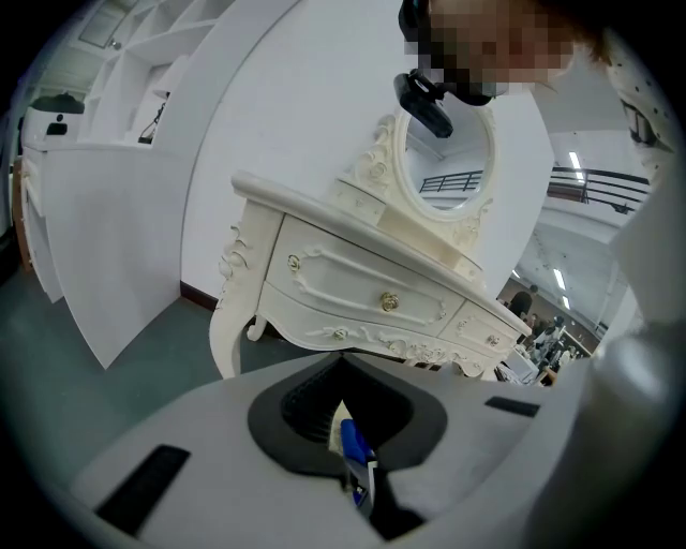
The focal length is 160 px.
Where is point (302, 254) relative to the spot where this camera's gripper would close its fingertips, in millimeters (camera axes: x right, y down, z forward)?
(-63, -82, 111)

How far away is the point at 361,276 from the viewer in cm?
23.9

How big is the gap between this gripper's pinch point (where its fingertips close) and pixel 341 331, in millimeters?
172

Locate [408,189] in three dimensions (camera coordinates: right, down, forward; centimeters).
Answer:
(25.3, -32.6, 54.9)

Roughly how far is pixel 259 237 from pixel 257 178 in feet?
0.277

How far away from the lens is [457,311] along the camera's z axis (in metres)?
0.324

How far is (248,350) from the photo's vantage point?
0.703 metres

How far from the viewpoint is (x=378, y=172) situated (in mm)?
519

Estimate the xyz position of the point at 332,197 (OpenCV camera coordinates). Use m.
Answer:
(-0.028, -0.231, 0.458)

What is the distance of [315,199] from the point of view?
0.642ft

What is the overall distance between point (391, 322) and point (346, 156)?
58.5 cm

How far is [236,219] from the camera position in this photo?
1.961ft

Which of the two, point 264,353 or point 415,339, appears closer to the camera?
point 415,339

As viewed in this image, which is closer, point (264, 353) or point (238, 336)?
point (238, 336)

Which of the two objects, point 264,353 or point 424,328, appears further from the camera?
point 264,353

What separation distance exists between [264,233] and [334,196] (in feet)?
0.998

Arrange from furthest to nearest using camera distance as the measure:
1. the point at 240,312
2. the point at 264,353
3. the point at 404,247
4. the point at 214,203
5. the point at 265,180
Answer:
the point at 264,353, the point at 214,203, the point at 240,312, the point at 404,247, the point at 265,180

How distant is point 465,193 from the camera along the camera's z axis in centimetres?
357.8

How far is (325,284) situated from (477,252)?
86.1cm

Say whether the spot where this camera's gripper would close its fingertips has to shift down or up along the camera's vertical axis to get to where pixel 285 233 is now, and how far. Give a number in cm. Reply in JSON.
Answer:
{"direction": "up", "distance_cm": 11.4}

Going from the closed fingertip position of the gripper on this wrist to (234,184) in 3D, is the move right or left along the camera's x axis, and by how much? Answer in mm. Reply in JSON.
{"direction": "left", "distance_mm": 149}

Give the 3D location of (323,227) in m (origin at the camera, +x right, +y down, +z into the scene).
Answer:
(-0.025, -0.061, 0.206)

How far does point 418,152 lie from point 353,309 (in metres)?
5.955

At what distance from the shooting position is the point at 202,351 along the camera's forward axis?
57.0cm

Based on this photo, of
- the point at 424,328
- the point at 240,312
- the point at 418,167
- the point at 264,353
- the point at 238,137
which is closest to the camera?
the point at 240,312

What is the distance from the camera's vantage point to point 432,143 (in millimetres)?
3812

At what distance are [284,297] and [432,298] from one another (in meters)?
0.273
